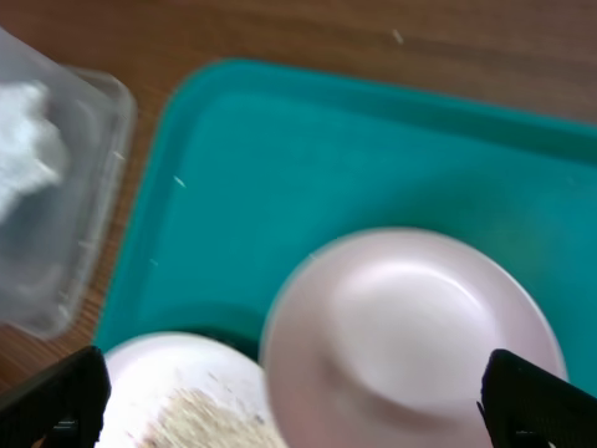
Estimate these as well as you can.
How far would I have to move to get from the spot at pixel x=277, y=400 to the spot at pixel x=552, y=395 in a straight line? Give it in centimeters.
13.2 centimeters.
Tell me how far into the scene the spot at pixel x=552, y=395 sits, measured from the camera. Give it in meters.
0.072 meters.
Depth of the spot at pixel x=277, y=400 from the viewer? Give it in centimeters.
18.2 centimeters.
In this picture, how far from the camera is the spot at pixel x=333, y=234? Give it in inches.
8.9 inches.
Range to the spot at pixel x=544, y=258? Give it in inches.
7.6 inches.
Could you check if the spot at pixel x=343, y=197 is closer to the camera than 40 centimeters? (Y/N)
Y.
